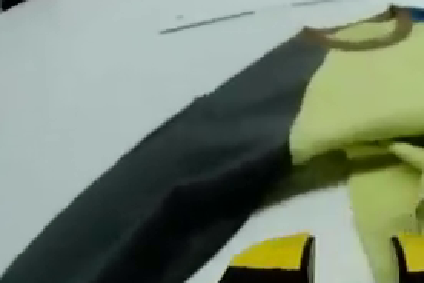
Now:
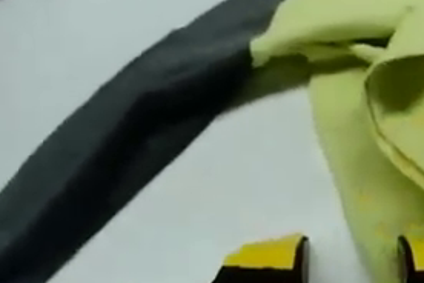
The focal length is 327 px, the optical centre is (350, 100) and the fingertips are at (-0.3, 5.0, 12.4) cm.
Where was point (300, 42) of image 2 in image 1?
[341, 141]
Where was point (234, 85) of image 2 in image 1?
[270, 180]
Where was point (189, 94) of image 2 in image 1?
[224, 190]
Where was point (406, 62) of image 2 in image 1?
out of view
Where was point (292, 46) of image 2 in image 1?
[333, 145]
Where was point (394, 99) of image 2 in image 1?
out of view
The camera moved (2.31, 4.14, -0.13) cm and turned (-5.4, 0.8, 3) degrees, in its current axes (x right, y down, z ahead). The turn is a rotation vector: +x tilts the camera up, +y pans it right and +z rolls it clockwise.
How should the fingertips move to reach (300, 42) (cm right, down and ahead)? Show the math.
Match in image 1: (341, 141)
Lens distortion: small
With the camera's turn undone = (341, 141) rotated by (5.4, -0.8, -3) degrees = (338, 111)
Disparity in y = 111 - 42 = 69 px
Pixels from centre = 111 - 100 = 11 px
Depth = (focal length * move down - pixels from centre * move ahead) / disparity = (327 * 4.14 - 11 * (-0.13)) / 69 = (1353.78 - (-1.43)) / 69 = 1355.21 / 69 = 19.6 cm
Right of the camera = (x - centre x) * depth / focal length = (300 - 350) * 19.6 / 327 = -3.0 cm
Down from the camera = (y - centre y) * depth / focal length = (42 - 100) * 19.6 / 327 = -3.5 cm
Offset = (right, down, depth) - fingertips = (-3.0, -3.5, 19.6) - (-0.3, 5.0, 12.4) = (-2.7, -8.5, 7.2) cm
Is that point where the fingertips would close? no
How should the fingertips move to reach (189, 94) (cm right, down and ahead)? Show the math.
Match in image 1: (224, 190)
Lens distortion: too large to triangulate
Depth ~ 16.9 cm
Right of the camera ~ -9.1 cm
Down from the camera ~ -0.3 cm
Offset = (right, down, depth) - fingertips = (-9.1, -0.3, 16.9) - (-0.3, 5.0, 12.4) = (-8.8, -5.3, 4.5) cm
Is that point where the fingertips would close? no
